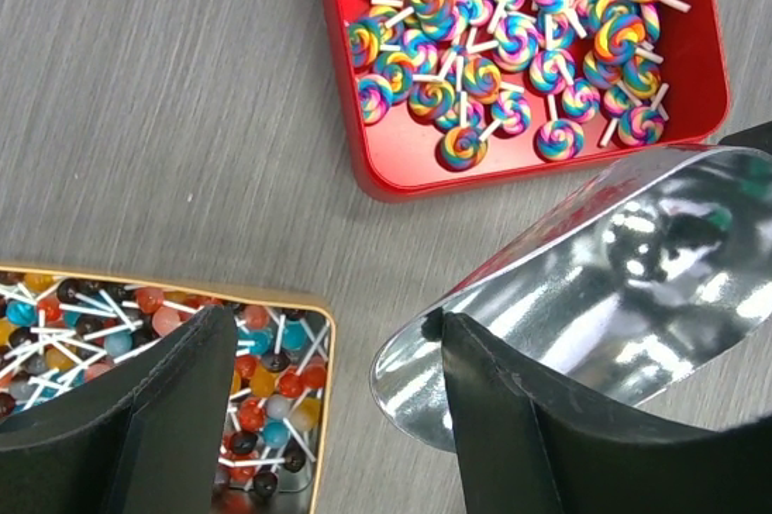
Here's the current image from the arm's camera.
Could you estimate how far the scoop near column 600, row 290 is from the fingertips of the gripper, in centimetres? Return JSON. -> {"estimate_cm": 7.9}
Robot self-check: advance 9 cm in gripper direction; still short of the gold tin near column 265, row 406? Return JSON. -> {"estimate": false}
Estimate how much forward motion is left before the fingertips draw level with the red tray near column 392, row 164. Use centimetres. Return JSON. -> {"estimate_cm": 15.5}
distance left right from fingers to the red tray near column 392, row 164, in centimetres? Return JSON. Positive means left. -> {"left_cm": -3.0}
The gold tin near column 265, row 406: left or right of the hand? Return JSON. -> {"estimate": "left"}
